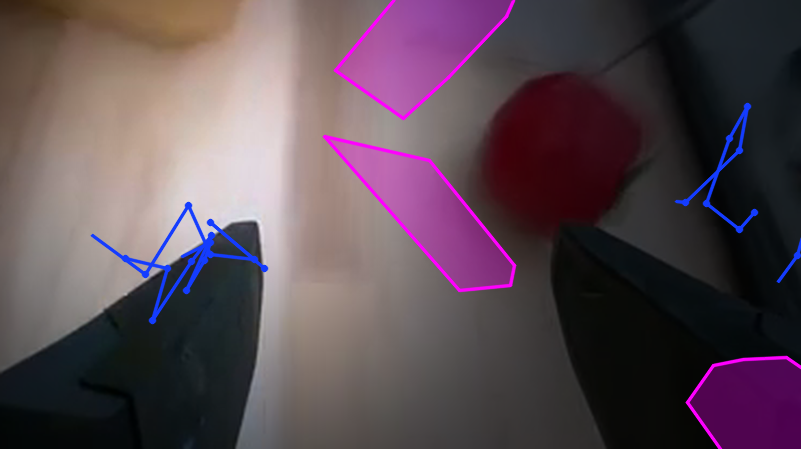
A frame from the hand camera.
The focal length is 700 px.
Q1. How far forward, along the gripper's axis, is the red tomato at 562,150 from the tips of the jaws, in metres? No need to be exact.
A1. 0.16 metres

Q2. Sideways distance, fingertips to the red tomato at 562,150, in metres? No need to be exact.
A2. right 0.07 metres

